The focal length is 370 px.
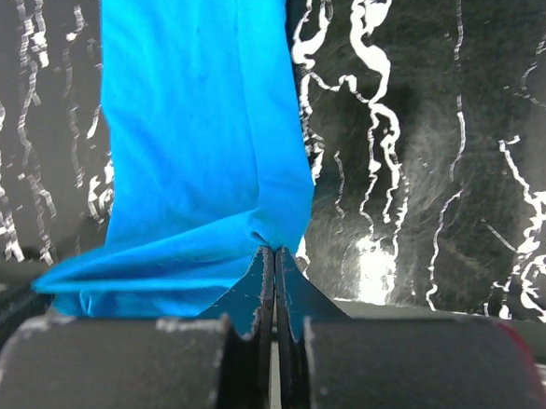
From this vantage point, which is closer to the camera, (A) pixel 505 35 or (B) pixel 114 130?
(A) pixel 505 35

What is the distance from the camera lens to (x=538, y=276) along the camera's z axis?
0.24 m

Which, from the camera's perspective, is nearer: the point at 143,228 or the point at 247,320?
the point at 247,320

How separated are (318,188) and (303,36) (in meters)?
0.10

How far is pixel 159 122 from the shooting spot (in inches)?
10.92

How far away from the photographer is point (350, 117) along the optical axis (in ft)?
0.81

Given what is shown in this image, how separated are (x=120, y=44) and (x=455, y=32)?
9.18 inches

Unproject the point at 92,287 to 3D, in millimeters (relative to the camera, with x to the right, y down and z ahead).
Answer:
(-124, 57, 253)

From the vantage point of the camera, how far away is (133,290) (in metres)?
0.27

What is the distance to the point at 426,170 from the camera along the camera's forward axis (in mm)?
242

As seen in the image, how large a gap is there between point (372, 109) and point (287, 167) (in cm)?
6.9

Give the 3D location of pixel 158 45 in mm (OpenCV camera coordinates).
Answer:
(-83, -116, 266)

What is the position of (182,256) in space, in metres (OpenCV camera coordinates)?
(-0.066, 0.038, 0.268)

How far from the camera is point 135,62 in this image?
27.5 cm

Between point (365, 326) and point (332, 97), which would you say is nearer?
point (365, 326)

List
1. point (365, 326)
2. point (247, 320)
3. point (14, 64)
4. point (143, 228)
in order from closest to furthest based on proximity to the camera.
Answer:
point (365, 326)
point (247, 320)
point (143, 228)
point (14, 64)

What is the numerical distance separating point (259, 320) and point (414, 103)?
0.677 feet

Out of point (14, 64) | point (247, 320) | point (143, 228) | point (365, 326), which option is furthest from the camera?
point (14, 64)

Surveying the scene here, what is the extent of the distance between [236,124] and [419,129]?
124mm

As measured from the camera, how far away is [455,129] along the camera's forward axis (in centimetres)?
23.2

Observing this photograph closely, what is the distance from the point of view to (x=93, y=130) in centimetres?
30.2

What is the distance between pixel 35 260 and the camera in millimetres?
345

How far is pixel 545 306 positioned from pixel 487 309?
3.5 cm
